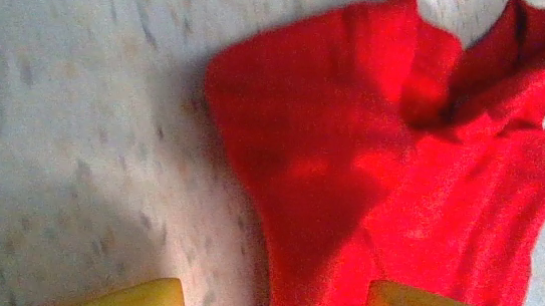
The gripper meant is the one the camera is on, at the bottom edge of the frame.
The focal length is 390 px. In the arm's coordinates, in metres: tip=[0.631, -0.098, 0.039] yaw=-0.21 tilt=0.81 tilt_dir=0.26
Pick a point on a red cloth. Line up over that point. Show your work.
Red cloth: at (442, 127)
Where the gripper would land: (224, 273)
Gap right in the picture ≈ 0.100 m
Gap up in the picture ≈ 0.037 m
Picture right, in the arm's axes = (cos(yaw), sin(yaw)) = (cos(-0.21), sin(-0.21)) = (0.978, -0.208)
Picture up, in the arm's axes = (-sin(yaw), cos(yaw)) = (0.208, 0.978)
Move = gap right × picture right + gap up × picture up = 0.100 × (0.978, -0.208) + 0.037 × (0.208, 0.978) = (0.105, 0.015) m
Goal = tip + move = (0.631, -0.098) + (0.105, 0.015) = (0.736, -0.083) m
Distance to move = √(0.105² + 0.015²) = 0.106 m
Lined up before the move (within 0.02 m)? 0.106 ≥ 0.02, so no
